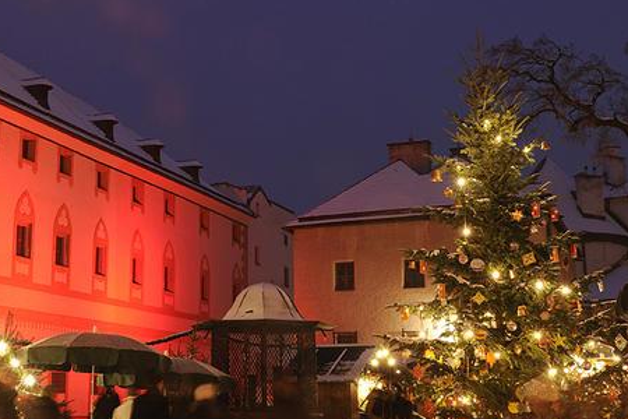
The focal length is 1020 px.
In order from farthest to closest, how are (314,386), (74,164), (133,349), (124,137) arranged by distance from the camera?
(124,137) → (74,164) → (314,386) → (133,349)

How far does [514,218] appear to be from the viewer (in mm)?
17469

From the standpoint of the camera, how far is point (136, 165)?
41.6m

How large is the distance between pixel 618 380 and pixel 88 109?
3214 centimetres

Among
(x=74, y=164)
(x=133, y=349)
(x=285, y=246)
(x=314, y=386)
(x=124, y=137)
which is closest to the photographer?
(x=133, y=349)

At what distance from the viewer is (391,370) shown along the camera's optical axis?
987 inches

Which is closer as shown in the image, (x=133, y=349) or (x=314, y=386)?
(x=133, y=349)

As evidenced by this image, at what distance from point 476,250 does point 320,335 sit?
3101 cm

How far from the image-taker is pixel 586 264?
62534mm

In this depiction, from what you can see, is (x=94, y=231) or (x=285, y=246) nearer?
(x=94, y=231)

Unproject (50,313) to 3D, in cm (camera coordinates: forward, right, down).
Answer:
(3504, -923, 367)

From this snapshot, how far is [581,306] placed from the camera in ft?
58.7

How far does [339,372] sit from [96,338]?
1282 centimetres

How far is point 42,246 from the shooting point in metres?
34.6

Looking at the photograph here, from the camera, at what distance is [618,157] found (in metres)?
69.4

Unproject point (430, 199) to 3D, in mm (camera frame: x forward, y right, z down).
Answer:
(45332, 5012, -478)

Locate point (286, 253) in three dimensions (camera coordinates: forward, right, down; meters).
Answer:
(62.88, -1.73, 2.69)

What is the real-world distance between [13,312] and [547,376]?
2103cm

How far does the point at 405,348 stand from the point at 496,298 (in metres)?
1.83

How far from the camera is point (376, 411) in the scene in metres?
18.4

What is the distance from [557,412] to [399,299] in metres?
27.7

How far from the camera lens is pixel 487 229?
1749 cm

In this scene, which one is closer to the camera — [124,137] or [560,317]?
[560,317]
